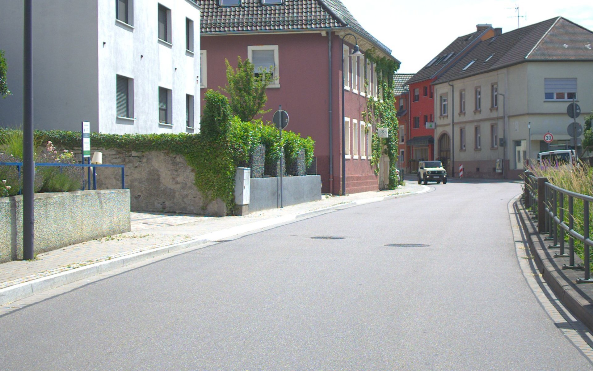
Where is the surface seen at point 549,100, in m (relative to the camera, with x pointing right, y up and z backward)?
(18.75, 5.89, -77.83)

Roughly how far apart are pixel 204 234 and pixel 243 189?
8.08m

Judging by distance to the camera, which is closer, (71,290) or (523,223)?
(71,290)

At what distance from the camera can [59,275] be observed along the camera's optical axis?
12.8 meters

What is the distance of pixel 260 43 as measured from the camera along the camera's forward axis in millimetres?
46843

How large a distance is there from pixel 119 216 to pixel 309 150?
62.3 ft

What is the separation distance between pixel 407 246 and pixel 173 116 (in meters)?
20.3

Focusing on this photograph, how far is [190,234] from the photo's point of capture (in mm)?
20087

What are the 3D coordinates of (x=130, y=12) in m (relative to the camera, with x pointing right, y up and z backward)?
(-5.07, 5.17, -32.64)

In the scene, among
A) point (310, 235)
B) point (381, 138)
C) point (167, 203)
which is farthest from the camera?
point (381, 138)

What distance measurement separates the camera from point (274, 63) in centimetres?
4669

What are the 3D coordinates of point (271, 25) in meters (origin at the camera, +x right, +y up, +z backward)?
(-1.01, 6.82, -46.58)

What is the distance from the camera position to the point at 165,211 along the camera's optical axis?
27523 mm

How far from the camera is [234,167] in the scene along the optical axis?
27822mm

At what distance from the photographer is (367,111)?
51255 millimetres

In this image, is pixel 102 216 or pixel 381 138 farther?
pixel 381 138

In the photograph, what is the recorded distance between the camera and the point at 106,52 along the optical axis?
29.8 metres

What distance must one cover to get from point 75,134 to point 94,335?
18945mm

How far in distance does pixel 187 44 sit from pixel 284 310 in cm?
2866

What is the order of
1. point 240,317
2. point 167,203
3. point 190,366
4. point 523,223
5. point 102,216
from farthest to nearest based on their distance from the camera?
point 167,203 > point 523,223 > point 102,216 > point 240,317 > point 190,366

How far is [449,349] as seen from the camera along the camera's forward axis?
8.64m

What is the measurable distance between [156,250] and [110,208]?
2810 mm
